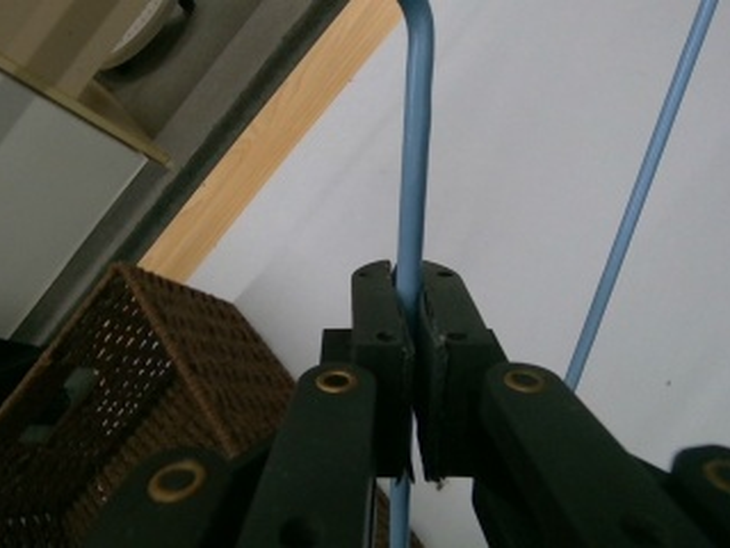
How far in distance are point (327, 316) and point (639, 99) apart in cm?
26.6

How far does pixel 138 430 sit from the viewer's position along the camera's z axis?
437 millimetres

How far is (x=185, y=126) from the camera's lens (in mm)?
1466

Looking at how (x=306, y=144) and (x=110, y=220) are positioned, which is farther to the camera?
(x=110, y=220)

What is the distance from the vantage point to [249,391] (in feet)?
1.031

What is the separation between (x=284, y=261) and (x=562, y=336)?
0.755 ft

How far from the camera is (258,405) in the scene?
307 millimetres

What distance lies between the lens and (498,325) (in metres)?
0.331

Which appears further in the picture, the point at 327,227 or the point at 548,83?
the point at 327,227

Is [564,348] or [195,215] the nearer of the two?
[564,348]

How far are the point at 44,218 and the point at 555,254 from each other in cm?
138.2

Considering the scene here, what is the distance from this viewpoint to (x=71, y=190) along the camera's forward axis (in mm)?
1302

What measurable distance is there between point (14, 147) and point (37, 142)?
50mm

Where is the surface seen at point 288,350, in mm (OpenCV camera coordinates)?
(-62, 62, 398)

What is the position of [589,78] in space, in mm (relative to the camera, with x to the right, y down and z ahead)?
(158, -138, 352)

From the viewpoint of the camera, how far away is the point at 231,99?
4.605ft

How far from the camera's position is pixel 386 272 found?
11.1 cm

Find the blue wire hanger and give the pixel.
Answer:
[416, 149]
